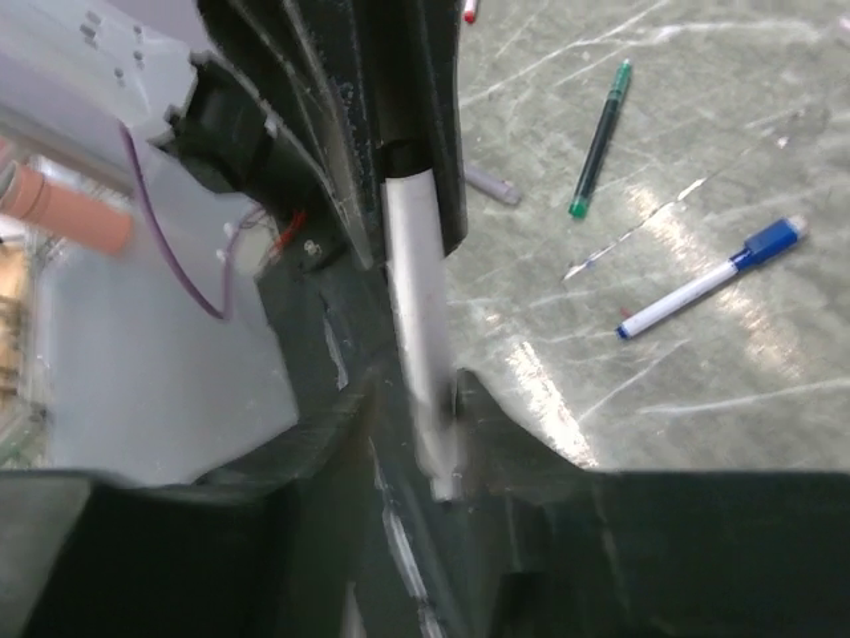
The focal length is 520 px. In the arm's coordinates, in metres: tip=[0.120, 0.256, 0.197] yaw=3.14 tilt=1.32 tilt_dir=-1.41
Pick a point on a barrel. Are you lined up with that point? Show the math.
Barrel: at (415, 266)
Spot straight below the gripper: (416, 381)
Offset right in the image ~ 0.019 m
Offset up in the image ~ 0.019 m
Image right, in the arm's axes = (cos(yaw), sin(yaw)) = (cos(3.14), sin(3.14)) = (-1.000, 0.002)
Image up, in the arm's axes = (-sin(yaw), cos(yaw)) = (-0.002, -1.000)
Move = offset right * image right + offset up * image up = 0.019 * (-1.000, 0.002) + 0.019 * (-0.002, -1.000) = (-0.019, -0.019) m
Goal = tip + move = (0.120, 0.256) + (-0.019, -0.019) = (0.101, 0.237) m
Distance to move = sqrt((-0.019)**2 + (-0.019)**2) = 0.027 m
Lined up (within 0.02 m)? 0.027 >= 0.02, so no
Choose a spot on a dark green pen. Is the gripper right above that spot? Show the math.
Dark green pen: at (600, 133)
Spot straight below the gripper: (416, 381)
Offset right in the image ~ 0.025 m
Offset up in the image ~ 0.210 m
Image right, in the arm's axes = (cos(yaw), sin(yaw)) = (cos(3.14), sin(3.14)) = (-1.000, 0.002)
Image up, in the arm's axes = (-sin(yaw), cos(yaw)) = (-0.002, -1.000)
Move = offset right * image right + offset up * image up = 0.025 * (-1.000, 0.002) + 0.210 * (-0.002, -1.000) = (-0.025, -0.210) m
Goal = tip + move = (0.120, 0.256) + (-0.025, -0.210) = (0.095, 0.046) m
Distance to move = sqrt((-0.025)**2 + (-0.210)**2) = 0.211 m
Lined up (within 0.02 m)? 0.211 >= 0.02, so no
